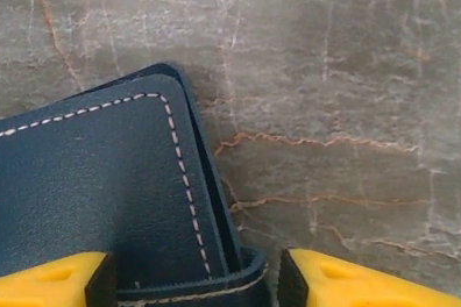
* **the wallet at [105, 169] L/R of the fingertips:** Left.
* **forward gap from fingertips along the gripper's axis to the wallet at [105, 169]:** 1 cm.
